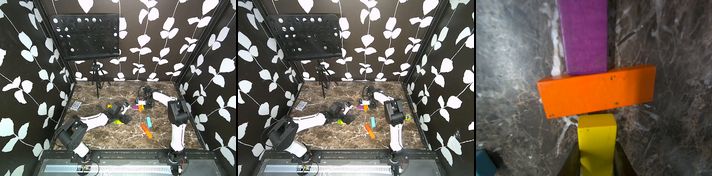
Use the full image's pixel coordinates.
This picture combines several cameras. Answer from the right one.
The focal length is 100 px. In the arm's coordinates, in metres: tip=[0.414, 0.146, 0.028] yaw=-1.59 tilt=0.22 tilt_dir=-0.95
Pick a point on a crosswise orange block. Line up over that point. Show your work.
Crosswise orange block: pixel (596, 91)
Going straight down, the gripper lands at: (596, 146)
Error right in the picture ≈ 0.000 m
Error up in the picture ≈ 0.054 m
Picture right, in the arm's axes = (cos(yaw), sin(yaw)) = (cos(-1.59), sin(-1.59)) = (-0.019, -1.000)
Picture up, in the arm's axes = (-sin(yaw), cos(yaw)) = (1.000, -0.019)
Move = error right * picture right + error up * picture up = 0.000 * (-0.019, -1.000) + 0.054 * (1.000, -0.019) = (0.054, -0.001) m
New position = tip + move = (0.414, 0.146) + (0.054, -0.001) = (0.468, 0.145) m
Length of the move = sqrt(0.054^2 + (-0.001)^2) = 0.054 m
Lined up before the move (within 0.02 m)? 0.054 >= 0.02, so no
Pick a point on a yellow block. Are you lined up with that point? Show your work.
Yellow block: pixel (597, 133)
Going straight down, the gripper lands at: (596, 146)
Error right in the picture ≈ -0.001 m
Error up in the picture ≈ 0.025 m
Picture right, in the arm's axes = (cos(yaw), sin(yaw)) = (cos(-1.59), sin(-1.59)) = (-0.019, -1.000)
Picture up, in the arm's axes = (-sin(yaw), cos(yaw)) = (1.000, -0.019)
Move = error right * picture right + error up * picture up = -0.001 * (-0.019, -1.000) + 0.025 * (1.000, -0.019) = (0.025, 0.001) m
New position = tip + move = (0.414, 0.146) + (0.025, 0.001) = (0.439, 0.147) m
Length of the move = sqrt(0.025^2 + 0.001^2) = 0.025 m
Lined up (within 0.02 m)? 0.025 >= 0.02, so no
